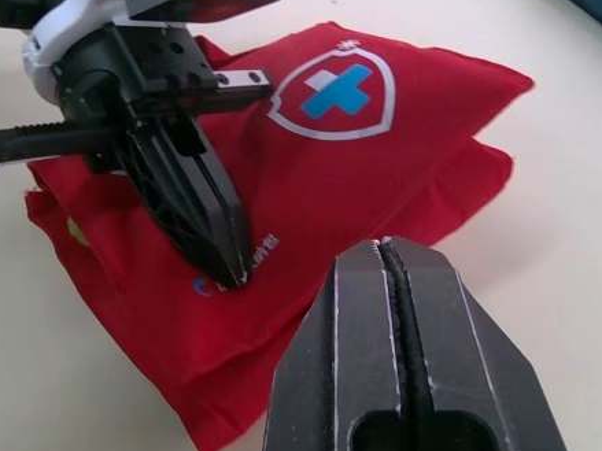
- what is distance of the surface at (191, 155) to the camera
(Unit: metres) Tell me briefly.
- Around 0.222 metres.
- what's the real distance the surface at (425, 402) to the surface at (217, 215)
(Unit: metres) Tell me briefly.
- Roughly 0.159 metres in a straight line.
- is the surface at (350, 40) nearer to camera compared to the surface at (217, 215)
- Nope.
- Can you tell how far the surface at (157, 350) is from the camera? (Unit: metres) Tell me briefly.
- Close to 0.197 metres.
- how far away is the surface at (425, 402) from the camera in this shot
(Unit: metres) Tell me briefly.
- About 0.058 metres from the camera.
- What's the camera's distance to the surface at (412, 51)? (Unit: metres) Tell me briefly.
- Roughly 0.240 metres.
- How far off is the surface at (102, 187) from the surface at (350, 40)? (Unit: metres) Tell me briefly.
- I'd say 0.134 metres.
